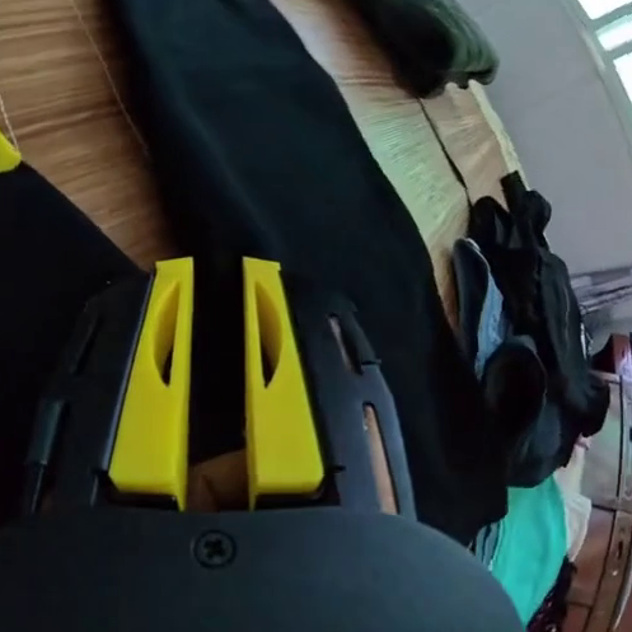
Input: Based on this photo, what's the distance between the spot at pixel (478, 210) and the spot at pixel (234, 557) (millimeters)? No need to be exact. Answer in JSON.
Output: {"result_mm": 640}
Input: Is it the spot at pixel (234, 557) or the spot at pixel (359, 104) that's farther from the camera? Answer in JSON.
Output: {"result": "spot at pixel (359, 104)"}
Input: Work out how far the spot at pixel (443, 74) is from the camera's viewpoint. Use millimeters. No need to be exact. Answer in JSON.
Output: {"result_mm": 486}
Input: From this vantage point, how far off is the spot at pixel (226, 32) (millimeters)? No need to be exact. Answer in JSON.
Output: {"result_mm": 230}
Input: Give an estimate of the distance between the spot at pixel (443, 74) and the spot at pixel (359, 104). Use millimeters. No need to be exact. Answer in JSON.
Output: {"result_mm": 229}
Input: Tell me by how much the spot at pixel (478, 210) is farther from the camera than the spot at pixel (312, 257). Use millimeters. No need to be exact. Answer in JSON.
Output: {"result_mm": 321}
Input: Can you tell how far the spot at pixel (121, 109) is from the camera (millimeters)? No need to be exact. Answer in JSON.
Output: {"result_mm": 166}
Input: How far is the spot at pixel (121, 109) from the spot at pixel (312, 257) (millimeters)? No need to be exact. Answer in JSON.
Output: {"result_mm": 163}
